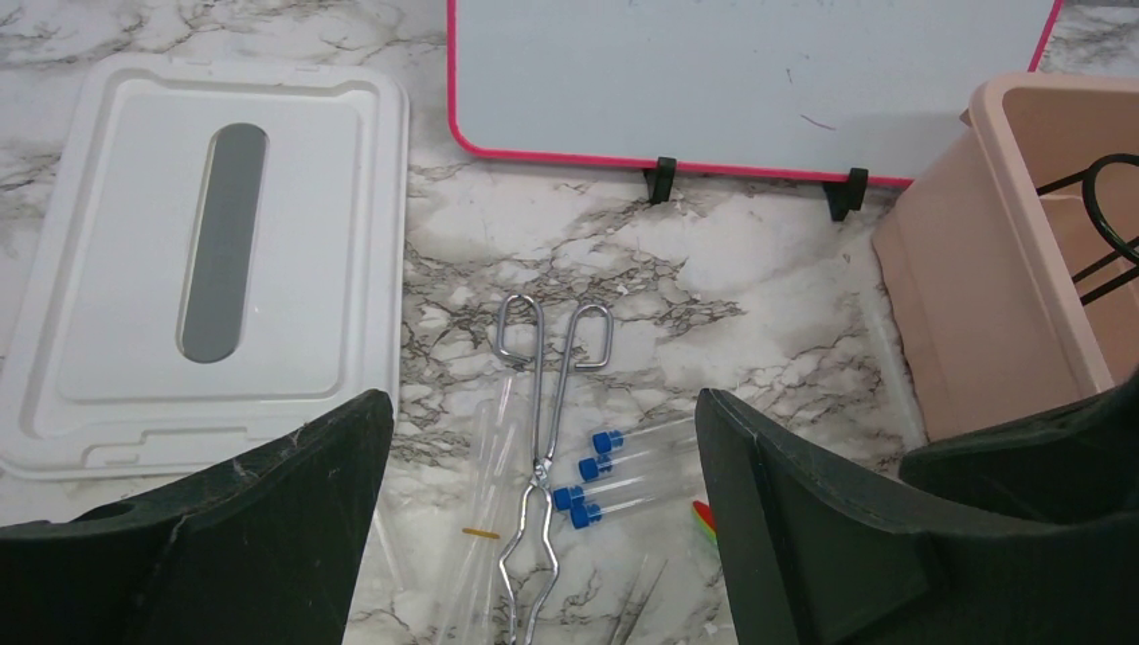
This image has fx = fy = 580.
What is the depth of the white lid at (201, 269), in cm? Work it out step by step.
Physical size ≈ 21.2 cm
Edge pixels: (35, 264), (400, 277)
Size in pixels = √((400 − 35)² + (277 − 264)²) = 365 px
Depth = focal length × physical size / size in pixels = 580 × 21.2 / 365 = 33.7 cm
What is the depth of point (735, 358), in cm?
40.8
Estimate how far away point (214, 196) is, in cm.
37.4
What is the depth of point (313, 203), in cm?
38.3
